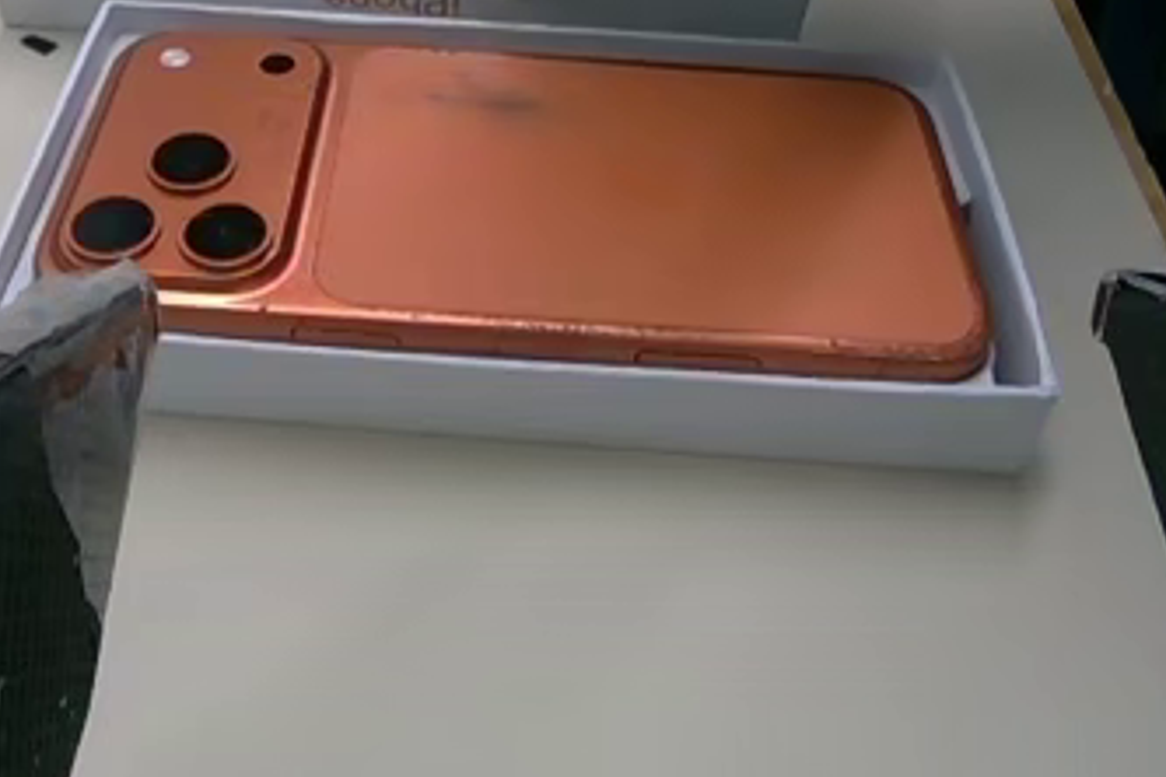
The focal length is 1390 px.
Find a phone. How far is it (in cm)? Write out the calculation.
Pixel: (348, 194)
Endpoints: (69, 176), (963, 233)
Span in the image = sqrt((963 - 69)**2 + (233 - 176)**2) = 896 px
True span ~ 16.0 cm
Depth = focal length * true span / span in the image = 1390 * 16.0 / 896 = 24.8 cm
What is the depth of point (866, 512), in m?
0.220
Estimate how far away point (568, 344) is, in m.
0.227
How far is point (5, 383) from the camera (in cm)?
7.5
